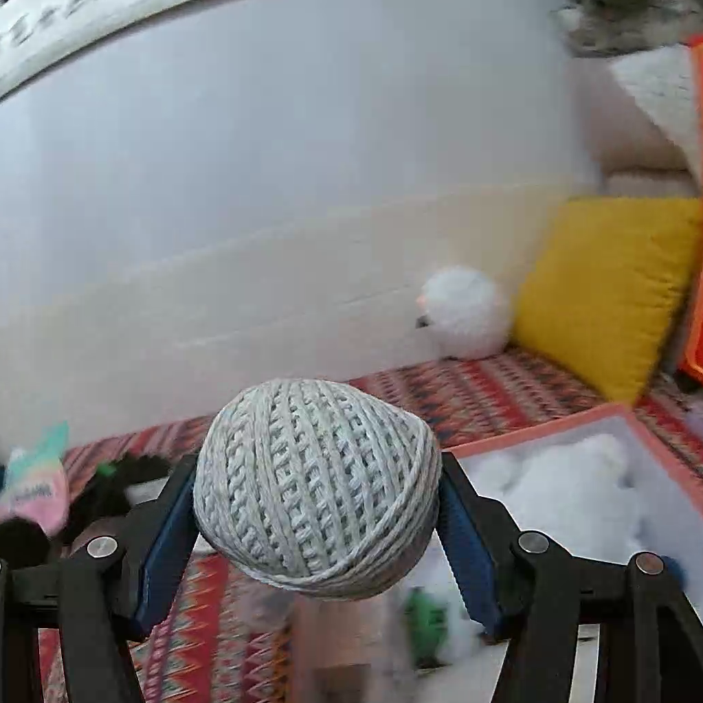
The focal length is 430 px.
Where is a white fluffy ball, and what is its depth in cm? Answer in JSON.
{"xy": [466, 310], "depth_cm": 75.9}
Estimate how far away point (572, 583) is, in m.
0.053
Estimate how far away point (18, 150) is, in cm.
69.9
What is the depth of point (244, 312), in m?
0.843
